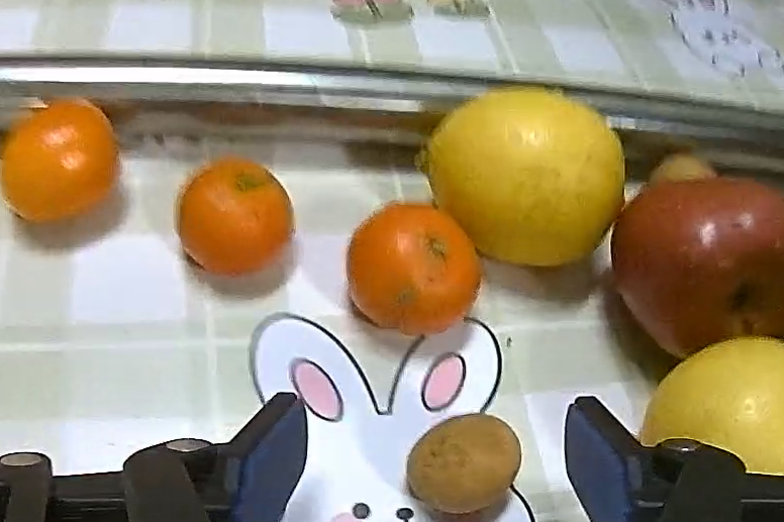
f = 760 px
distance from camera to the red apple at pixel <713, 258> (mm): 202
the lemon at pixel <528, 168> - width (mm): 59
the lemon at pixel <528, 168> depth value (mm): 215
